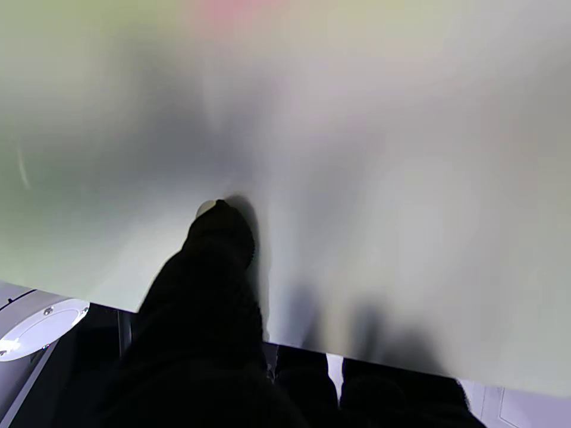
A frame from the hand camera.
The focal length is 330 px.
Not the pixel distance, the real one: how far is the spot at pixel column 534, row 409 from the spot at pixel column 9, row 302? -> 69.3 cm
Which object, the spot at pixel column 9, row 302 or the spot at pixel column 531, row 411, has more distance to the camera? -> the spot at pixel column 531, row 411
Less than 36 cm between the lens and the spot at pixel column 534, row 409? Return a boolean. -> false
